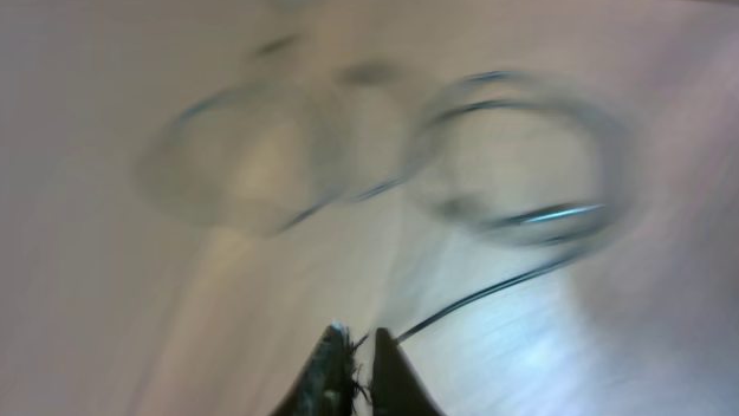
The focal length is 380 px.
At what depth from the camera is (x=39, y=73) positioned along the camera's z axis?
0.29 meters

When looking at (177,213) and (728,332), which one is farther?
(177,213)

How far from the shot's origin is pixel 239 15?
40.5cm

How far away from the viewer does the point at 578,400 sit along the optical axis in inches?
10.69

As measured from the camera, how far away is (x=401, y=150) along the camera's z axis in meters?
0.36

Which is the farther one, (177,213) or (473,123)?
(177,213)

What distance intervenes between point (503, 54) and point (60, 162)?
39.6 centimetres

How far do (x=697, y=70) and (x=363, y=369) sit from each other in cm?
34.7

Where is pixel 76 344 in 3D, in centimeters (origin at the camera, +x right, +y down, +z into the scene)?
(-31.4, 14.6, 40.5)

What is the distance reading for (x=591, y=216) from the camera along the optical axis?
28.3 cm

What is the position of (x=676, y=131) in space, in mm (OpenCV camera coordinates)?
(214, -53, 266)

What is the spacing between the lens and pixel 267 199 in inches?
17.21

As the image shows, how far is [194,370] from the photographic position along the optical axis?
456 millimetres

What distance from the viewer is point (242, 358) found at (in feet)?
1.39

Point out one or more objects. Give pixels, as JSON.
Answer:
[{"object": "thin cord", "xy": [485, 291]}]

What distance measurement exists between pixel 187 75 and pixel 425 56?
0.24 meters

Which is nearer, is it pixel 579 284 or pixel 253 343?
pixel 579 284

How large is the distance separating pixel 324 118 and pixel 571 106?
0.778 feet
